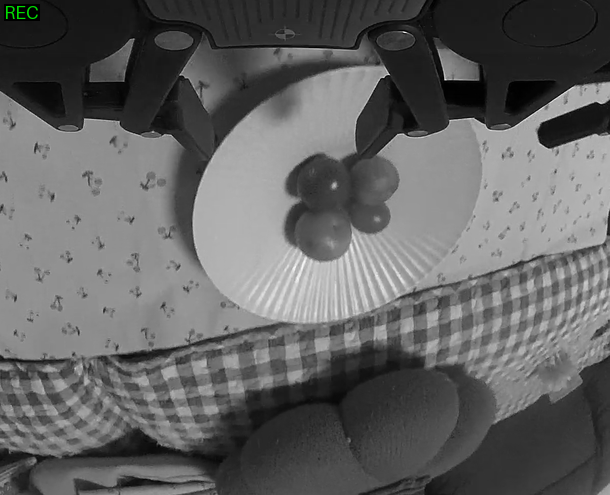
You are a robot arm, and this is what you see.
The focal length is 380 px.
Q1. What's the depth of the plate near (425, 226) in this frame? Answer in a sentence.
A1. The image puts the plate near (425, 226) at a depth of 30.3 cm.

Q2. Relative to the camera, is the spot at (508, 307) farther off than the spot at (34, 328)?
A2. yes

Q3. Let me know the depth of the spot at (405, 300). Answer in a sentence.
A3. From where the picture was taken, the spot at (405, 300) is about 38.4 cm away.

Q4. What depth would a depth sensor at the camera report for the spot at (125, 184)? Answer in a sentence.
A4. From where the picture was taken, the spot at (125, 184) is about 23.4 cm away.

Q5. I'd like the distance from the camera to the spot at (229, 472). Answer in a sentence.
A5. From the viewpoint of this photo, the spot at (229, 472) is 36.3 cm away.

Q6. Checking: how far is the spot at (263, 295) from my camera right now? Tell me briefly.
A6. The spot at (263, 295) sits 29.1 cm from the camera.

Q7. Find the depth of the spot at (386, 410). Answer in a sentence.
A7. By my estimate, the spot at (386, 410) is 33.4 cm from the camera.

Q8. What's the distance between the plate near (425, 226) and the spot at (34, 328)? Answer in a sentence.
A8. The direct distance between the plate near (425, 226) and the spot at (34, 328) works out to 36.1 cm.

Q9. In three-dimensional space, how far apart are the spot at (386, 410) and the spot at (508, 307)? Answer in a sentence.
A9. The straight-line distance between the spot at (386, 410) and the spot at (508, 307) is 20.5 cm.

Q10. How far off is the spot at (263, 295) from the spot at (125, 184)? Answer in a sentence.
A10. The spot at (125, 184) and the spot at (263, 295) sit about 13.3 cm from each other.

